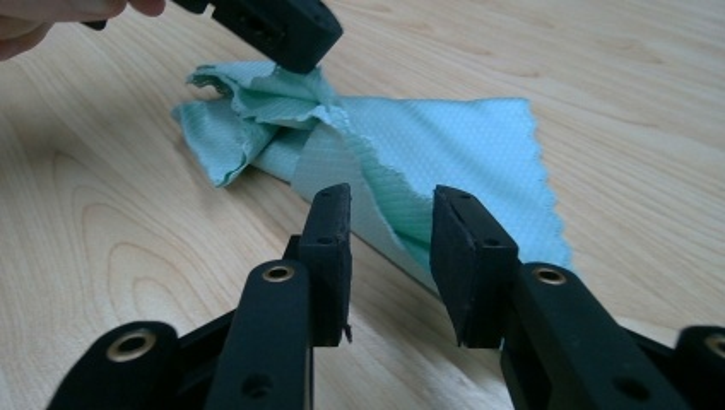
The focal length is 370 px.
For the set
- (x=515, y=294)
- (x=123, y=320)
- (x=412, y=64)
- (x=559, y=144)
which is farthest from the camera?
(x=412, y=64)

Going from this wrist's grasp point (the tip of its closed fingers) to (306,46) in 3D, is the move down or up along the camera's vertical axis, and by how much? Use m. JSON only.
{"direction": "up", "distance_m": 0.065}

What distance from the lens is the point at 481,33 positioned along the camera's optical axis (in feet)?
0.804

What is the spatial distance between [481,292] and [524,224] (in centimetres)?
8.2

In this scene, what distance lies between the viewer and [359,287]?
137 millimetres

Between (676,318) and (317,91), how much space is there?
15.0cm

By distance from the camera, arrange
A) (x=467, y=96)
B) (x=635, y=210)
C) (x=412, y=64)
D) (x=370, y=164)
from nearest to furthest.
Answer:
1. (x=370, y=164)
2. (x=635, y=210)
3. (x=467, y=96)
4. (x=412, y=64)

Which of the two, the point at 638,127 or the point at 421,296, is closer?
the point at 421,296

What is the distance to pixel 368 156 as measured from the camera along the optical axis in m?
0.110

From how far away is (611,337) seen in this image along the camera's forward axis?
0.053 metres

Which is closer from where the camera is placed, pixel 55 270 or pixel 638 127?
pixel 55 270

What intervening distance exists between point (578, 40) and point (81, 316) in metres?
0.301

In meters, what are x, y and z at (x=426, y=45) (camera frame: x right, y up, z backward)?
(0.042, 0.103, -0.237)

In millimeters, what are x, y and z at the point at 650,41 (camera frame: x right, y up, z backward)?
(184, 104, -234)

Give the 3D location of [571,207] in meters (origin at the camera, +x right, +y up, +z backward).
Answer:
(0.090, -0.001, -0.157)

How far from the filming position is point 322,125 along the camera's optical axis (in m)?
0.127

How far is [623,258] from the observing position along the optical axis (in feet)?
0.465

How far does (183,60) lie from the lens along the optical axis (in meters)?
0.234

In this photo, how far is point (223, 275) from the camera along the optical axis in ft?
0.464

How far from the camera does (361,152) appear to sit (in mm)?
111

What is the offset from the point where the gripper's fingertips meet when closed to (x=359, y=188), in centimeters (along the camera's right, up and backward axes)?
(-0.9, 1.4, -0.2)

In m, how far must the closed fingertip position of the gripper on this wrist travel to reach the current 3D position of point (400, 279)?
0.033

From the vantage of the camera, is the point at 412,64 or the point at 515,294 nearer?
the point at 515,294

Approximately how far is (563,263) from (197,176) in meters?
0.158

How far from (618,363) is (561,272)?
2.1cm

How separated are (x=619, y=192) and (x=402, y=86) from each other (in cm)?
12.0

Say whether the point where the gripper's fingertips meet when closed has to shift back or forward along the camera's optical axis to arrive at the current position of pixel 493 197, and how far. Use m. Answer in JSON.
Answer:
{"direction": "forward", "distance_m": 0.043}
